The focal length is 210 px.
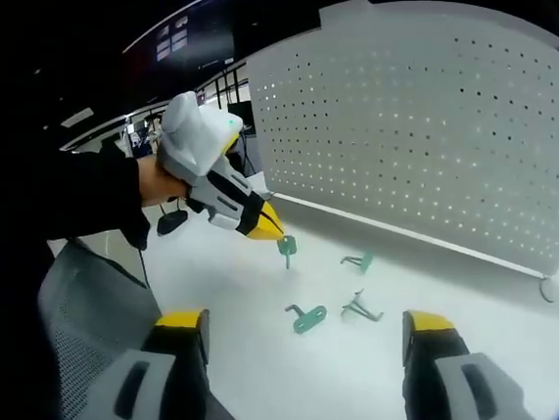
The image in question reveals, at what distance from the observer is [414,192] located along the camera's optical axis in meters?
0.280

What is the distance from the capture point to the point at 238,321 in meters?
0.237

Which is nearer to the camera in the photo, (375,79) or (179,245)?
(375,79)

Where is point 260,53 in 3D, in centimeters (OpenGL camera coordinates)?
(-5.3, 35.5, -37.2)

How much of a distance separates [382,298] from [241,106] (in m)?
2.889

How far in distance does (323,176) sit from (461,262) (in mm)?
309

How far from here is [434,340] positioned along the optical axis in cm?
5.7

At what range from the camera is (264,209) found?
26.2cm

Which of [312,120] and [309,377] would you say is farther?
[312,120]

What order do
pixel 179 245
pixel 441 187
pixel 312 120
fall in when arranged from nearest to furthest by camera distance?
pixel 441 187 < pixel 312 120 < pixel 179 245

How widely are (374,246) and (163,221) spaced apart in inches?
19.59

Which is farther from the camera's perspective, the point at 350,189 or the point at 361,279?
the point at 350,189

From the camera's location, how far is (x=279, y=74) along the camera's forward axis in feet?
1.212

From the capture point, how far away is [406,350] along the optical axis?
0.223 feet

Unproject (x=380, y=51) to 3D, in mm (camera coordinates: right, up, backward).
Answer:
(141, 240, -213)

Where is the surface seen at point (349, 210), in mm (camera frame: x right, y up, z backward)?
(140, 0, -397)

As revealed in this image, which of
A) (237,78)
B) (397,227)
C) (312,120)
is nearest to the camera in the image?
(397,227)

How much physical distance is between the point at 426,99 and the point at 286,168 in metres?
0.340

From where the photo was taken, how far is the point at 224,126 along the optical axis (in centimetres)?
17.5

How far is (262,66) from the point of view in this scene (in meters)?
0.388

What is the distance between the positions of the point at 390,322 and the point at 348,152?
0.281 metres

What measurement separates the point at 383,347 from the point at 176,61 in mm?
946

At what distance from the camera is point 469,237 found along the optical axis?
22.5 cm
